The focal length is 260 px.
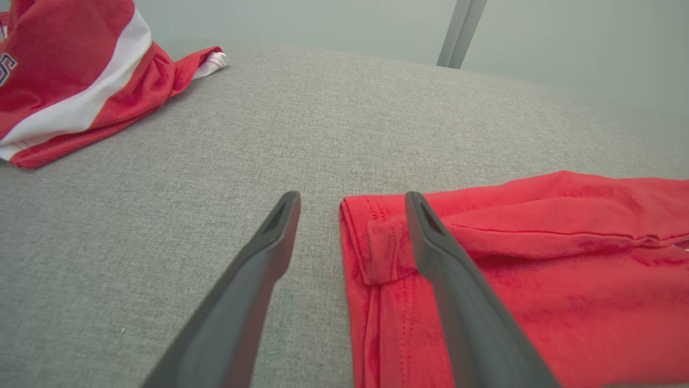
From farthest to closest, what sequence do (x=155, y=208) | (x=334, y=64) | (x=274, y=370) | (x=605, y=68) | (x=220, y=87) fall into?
(x=605, y=68), (x=334, y=64), (x=220, y=87), (x=155, y=208), (x=274, y=370)

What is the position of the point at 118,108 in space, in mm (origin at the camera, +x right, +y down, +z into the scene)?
(-178, -61, 202)

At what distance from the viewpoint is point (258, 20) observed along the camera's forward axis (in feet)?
2.12

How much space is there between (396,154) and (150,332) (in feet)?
0.63

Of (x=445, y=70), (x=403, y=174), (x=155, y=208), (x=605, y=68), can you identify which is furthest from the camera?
(x=605, y=68)

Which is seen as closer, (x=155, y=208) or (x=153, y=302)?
(x=153, y=302)

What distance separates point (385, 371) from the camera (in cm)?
11.6

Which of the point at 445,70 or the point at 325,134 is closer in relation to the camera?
the point at 325,134

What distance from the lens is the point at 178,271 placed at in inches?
5.55

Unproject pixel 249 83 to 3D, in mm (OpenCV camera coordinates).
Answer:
(-100, -109, 279)

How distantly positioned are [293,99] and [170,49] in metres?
0.23

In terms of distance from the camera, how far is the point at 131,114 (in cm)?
20.5

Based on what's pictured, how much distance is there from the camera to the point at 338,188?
186mm

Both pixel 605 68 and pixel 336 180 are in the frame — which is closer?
pixel 336 180

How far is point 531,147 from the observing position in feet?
0.80

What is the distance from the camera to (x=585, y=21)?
23.48 inches

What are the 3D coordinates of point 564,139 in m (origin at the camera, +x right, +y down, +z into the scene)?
(0.226, -0.047, 0.260)

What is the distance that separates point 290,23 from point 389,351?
0.73 metres

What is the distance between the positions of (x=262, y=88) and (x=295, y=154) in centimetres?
11.4

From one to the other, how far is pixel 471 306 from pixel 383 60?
1.285 feet

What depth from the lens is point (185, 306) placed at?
131 mm

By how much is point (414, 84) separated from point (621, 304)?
271mm

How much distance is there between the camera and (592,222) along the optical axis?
15.5 centimetres
